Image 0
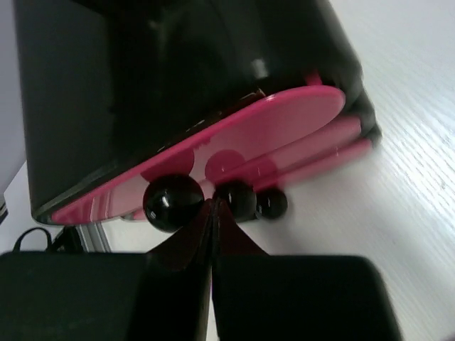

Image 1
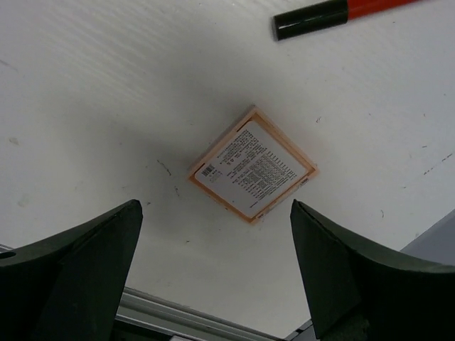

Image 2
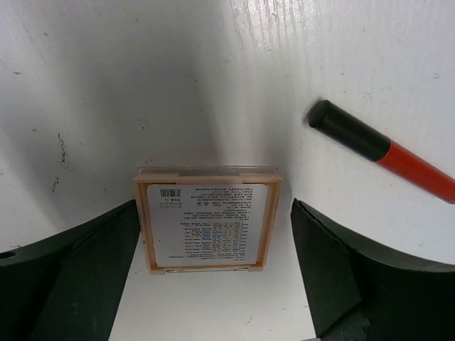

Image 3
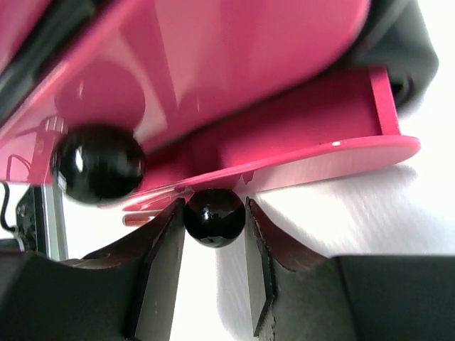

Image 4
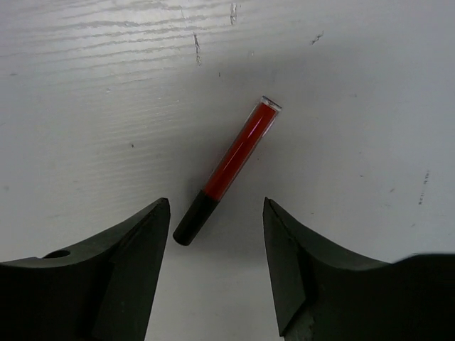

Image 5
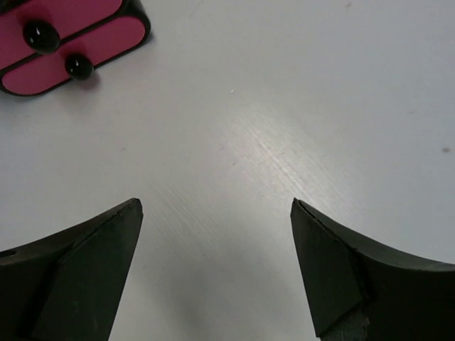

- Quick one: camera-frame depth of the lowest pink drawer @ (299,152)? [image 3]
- The depth is 9.3 centimetres.
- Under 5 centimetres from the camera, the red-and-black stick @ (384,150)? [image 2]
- no
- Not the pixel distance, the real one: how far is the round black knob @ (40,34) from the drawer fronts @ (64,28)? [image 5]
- It comes to 2.8 centimetres.
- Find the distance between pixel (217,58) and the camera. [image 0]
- 9.4 centimetres from the camera.
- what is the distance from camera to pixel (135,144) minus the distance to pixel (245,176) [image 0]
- Just about -8.3 centimetres.
